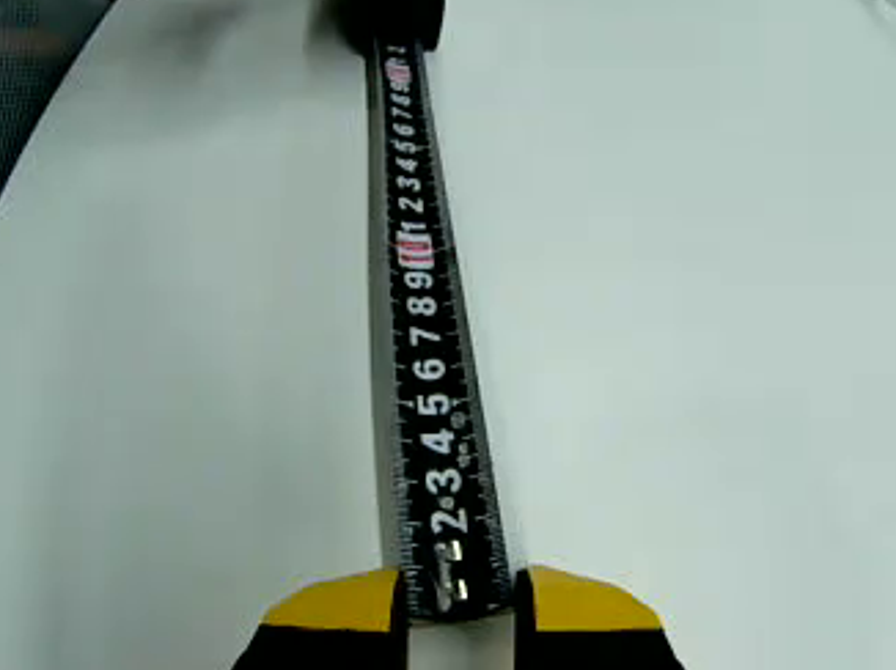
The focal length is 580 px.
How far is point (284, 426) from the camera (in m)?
0.14
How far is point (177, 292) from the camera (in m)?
0.17
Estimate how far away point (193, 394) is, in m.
0.15
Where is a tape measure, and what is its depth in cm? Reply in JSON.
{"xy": [441, 462], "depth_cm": 13.7}
